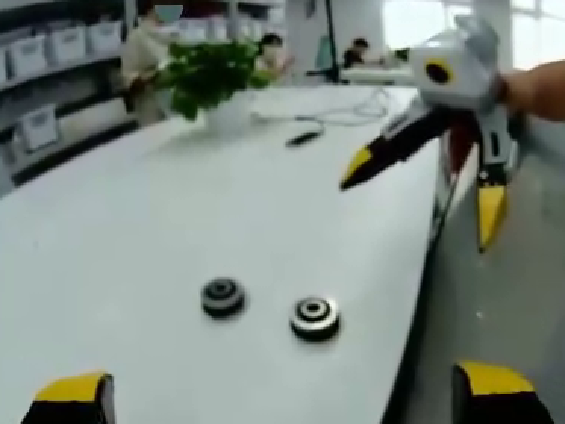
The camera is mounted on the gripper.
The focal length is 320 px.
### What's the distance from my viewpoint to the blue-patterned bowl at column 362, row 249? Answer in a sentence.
There isn't a blue-patterned bowl in this view.

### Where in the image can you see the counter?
column 134, row 233

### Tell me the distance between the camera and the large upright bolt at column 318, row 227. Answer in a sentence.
No large upright bolt in view, so I can't say.

